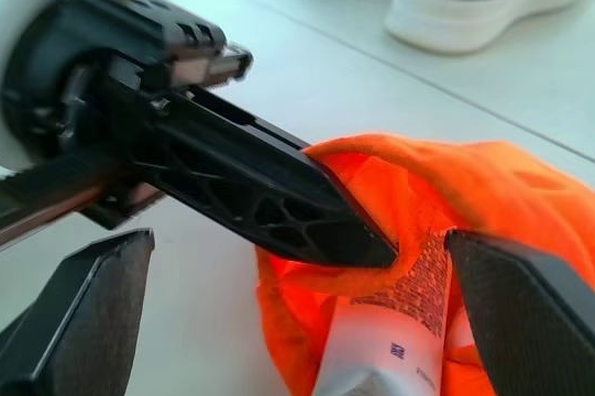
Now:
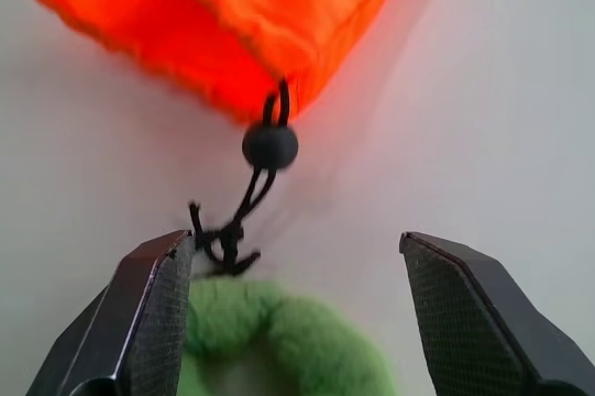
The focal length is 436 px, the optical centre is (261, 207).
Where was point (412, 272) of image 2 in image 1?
on the gripper
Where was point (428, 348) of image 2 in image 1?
on the gripper
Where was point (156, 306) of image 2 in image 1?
on the gripper
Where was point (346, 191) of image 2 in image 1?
out of view
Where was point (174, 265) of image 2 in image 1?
on the gripper
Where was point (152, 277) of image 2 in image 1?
on the gripper
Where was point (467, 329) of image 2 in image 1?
on the gripper
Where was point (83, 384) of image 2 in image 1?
on the gripper
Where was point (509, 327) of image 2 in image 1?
on the gripper
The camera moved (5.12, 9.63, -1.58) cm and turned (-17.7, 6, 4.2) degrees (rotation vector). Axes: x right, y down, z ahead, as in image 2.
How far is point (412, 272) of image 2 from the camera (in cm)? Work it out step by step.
Match in image 1: it moves with the camera, so can't triangulate
Depth ≈ 9.8 cm
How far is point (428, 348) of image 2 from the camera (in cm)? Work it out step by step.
Match in image 1: it moves with the camera, so can't triangulate
Depth ≈ 8.7 cm
